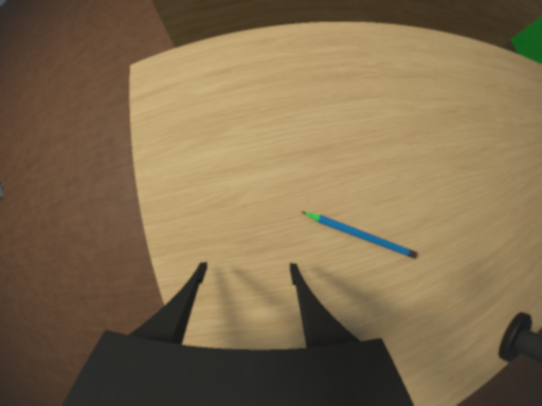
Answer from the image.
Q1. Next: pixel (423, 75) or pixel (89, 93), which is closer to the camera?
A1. Pixel (423, 75) is nearer.

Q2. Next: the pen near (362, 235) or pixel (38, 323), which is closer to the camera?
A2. The pen near (362, 235) is nearer.

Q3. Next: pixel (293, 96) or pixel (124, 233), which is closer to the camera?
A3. Pixel (293, 96) is nearer.

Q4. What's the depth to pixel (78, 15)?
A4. 37.7 in.

